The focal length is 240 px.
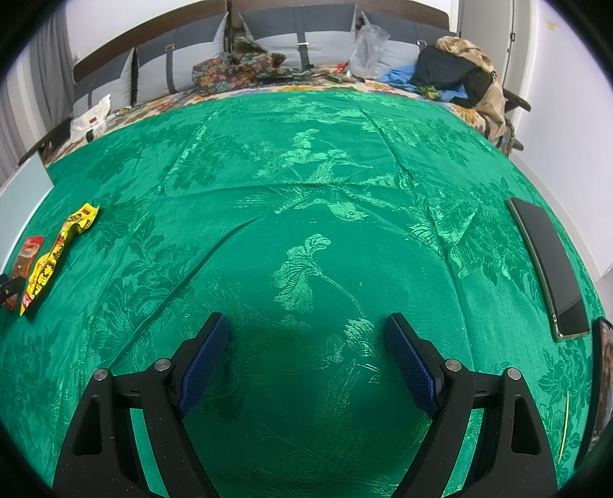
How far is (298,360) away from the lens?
10.8 centimetres

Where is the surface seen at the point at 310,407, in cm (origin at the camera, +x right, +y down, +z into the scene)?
(0.3, 7.1, 9.4)

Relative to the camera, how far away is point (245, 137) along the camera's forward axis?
10.22 inches

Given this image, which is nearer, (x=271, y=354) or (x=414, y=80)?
(x=271, y=354)

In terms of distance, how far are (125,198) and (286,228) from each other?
192 mm

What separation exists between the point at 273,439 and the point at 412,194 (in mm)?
200

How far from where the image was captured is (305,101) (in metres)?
0.352

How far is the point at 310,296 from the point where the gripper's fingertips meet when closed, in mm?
13

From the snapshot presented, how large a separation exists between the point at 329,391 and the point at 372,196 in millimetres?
145

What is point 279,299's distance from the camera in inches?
5.07

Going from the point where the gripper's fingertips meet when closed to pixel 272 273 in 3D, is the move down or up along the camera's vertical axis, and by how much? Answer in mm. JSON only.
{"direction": "up", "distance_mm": 25}

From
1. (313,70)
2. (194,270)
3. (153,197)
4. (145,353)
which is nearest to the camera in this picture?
(145,353)

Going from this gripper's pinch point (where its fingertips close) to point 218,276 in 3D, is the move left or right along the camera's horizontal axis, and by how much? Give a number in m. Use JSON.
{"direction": "left", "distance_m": 0.054}

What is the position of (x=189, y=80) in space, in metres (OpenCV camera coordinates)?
(-0.560, -0.855, 0.833)

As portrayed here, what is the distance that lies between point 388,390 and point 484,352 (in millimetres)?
67

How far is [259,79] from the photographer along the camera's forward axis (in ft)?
2.313

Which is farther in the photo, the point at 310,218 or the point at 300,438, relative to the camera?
the point at 310,218

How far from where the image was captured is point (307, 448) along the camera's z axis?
80mm

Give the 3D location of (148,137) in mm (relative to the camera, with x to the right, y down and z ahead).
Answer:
(-274, -205, 313)

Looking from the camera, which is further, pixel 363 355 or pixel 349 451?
pixel 363 355

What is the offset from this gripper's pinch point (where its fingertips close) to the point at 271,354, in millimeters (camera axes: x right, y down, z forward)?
(-17, 14, -19)

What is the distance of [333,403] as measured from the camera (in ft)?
0.309

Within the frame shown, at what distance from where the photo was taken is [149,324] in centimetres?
11.7

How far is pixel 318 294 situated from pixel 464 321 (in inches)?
3.63

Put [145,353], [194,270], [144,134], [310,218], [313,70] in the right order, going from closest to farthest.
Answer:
[145,353], [194,270], [310,218], [144,134], [313,70]

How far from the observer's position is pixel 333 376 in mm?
102

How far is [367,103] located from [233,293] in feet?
1.309
